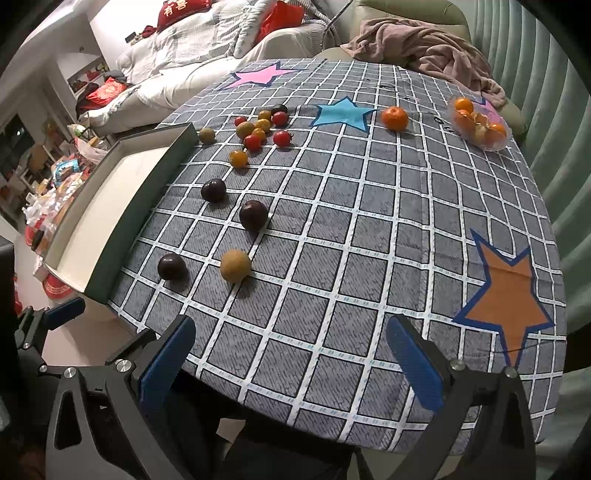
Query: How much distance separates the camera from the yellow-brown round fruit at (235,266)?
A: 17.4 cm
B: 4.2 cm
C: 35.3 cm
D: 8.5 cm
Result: A
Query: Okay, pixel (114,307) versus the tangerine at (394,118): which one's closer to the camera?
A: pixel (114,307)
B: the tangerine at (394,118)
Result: A
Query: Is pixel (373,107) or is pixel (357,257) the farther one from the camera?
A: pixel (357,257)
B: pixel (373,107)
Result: B
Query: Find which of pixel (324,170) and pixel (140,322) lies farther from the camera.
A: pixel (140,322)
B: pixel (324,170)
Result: B
